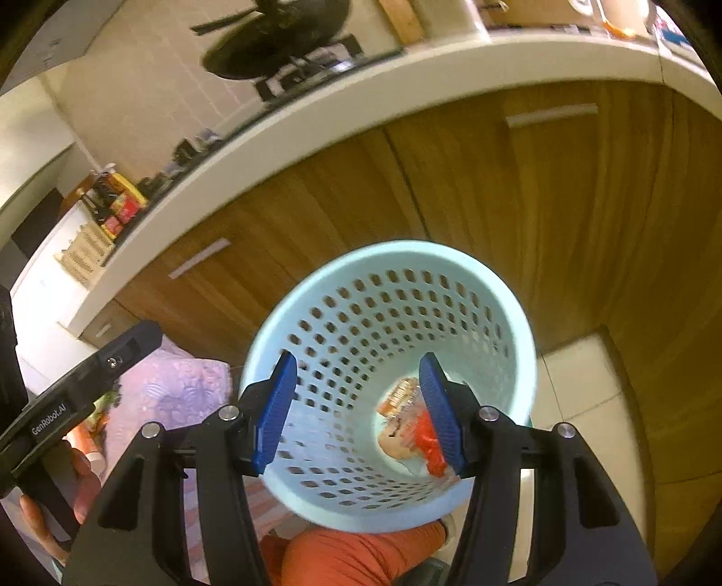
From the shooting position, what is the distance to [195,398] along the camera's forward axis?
0.306 m

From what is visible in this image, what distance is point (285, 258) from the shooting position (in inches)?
14.51

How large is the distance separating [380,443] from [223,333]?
366mm

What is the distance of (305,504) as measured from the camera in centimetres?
16.1

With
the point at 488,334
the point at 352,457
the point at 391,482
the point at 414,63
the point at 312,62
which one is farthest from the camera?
the point at 312,62

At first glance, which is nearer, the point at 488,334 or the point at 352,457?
the point at 488,334

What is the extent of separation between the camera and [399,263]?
0.291 metres

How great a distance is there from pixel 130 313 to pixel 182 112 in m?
0.648

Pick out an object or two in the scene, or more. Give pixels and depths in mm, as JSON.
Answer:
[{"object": "red bag", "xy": [427, 437], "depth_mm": 325}]

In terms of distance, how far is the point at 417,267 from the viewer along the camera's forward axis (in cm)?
28.3

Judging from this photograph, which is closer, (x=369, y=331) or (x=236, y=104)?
(x=369, y=331)

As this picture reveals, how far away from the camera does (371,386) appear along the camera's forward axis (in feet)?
1.380

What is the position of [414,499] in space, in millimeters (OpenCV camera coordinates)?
(44, 165, 175)

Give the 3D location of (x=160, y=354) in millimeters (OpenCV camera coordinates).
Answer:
(-299, 92, 331)

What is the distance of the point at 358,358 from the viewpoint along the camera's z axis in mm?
390

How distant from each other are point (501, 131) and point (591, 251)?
311mm

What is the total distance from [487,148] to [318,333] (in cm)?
29.6

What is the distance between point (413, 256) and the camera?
0.274m
